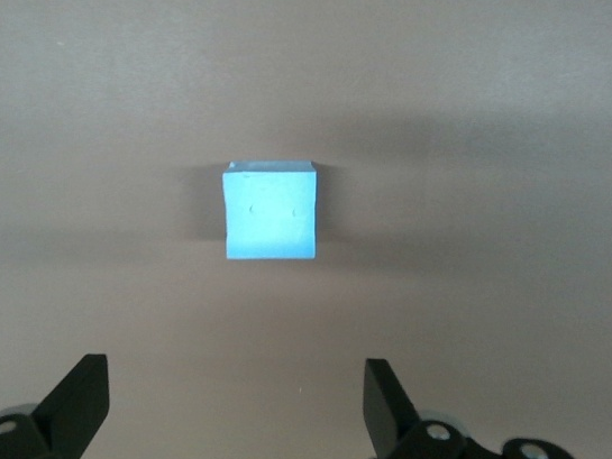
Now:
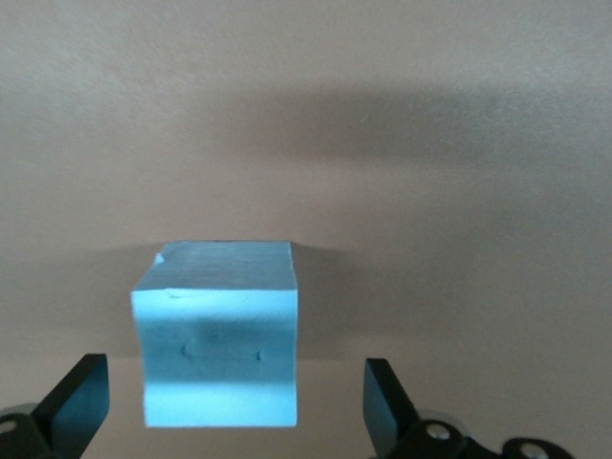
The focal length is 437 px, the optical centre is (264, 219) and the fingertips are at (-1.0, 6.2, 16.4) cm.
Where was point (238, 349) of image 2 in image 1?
[282, 209]
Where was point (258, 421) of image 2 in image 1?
[292, 254]
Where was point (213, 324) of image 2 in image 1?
[268, 193]
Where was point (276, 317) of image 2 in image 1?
[304, 188]
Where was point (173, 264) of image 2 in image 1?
[241, 166]
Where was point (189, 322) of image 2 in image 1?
[254, 192]
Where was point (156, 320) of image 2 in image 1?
[236, 190]
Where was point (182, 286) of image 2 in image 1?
[251, 170]
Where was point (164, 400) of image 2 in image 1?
[238, 242]
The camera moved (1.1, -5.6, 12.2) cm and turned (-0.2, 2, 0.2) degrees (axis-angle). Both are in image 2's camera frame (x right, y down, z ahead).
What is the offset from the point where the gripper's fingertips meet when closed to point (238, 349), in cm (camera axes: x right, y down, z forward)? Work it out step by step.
In image 1: (282, 209)
Lens distortion: small
Corrected for the turn = (282, 209) rotated by (0.2, -2, -0.2) degrees = (267, 207)
Disparity in y = 207 - 349 = -142 px
Pixels from centre = 207 - 219 = -12 px
Depth = (focal length * move down - pixels from centre * move ahead) / disparity = (437 * (-5.6) - (-12) * 12.2) / (-142) = (-2447.2 - (-146.4)) / (-142) = -2300.8 / (-142) = 16.2 cm
Right of the camera = (x - centre x) * depth / focal length = (238 - 264) * 16.2 / 437 = -1.0 cm
Down from the camera = (y - centre y) * depth / focal length = (349 - 219) * 16.2 / 437 = 4.8 cm
Offset = (right, down, depth) - fingertips = (-1.0, 4.8, 16.2) - (-1.0, 6.2, 16.4) = (0.0, -1.4, -0.2) cm
Is that point where the fingertips would close? maybe
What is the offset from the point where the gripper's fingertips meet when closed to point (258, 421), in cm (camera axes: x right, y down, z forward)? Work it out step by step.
In image 1: (292, 254)
Lens distortion: small
Corrected for the turn = (292, 254) rotated by (0.2, -2, -0.2) degrees = (277, 252)
Disparity in y = 252 - 421 = -169 px
Pixels from centre = 252 - 219 = 33 px
Depth = (focal length * move down - pixels from centre * move ahead) / disparity = (437 * (-5.6) - 33 * 12.2) / (-169) = (-2447.2 - 402.6) / (-169) = -2849.8 / (-169) = 16.9 cm
Right of the camera = (x - centre x) * depth / focal length = (258 - 264) * 16.9 / 437 = -0.2 cm
Down from the camera = (y - centre y) * depth / focal length = (421 - 219) * 16.9 / 437 = 7.8 cm
Offset = (right, down, depth) - fingertips = (-0.2, 7.8, 16.9) - (-1.0, 6.2, 16.4) = (0.8, 1.6, 0.5) cm
Is that point where the fingertips would close? maybe
